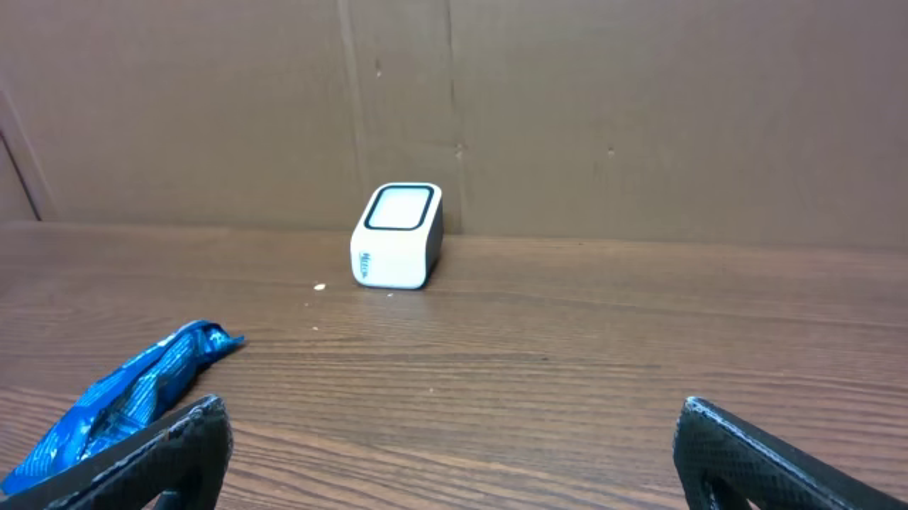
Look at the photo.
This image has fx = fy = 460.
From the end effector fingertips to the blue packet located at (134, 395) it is 35.0 centimetres.
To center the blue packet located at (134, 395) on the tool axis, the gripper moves 23.8 centimetres left and 16.9 centimetres down.
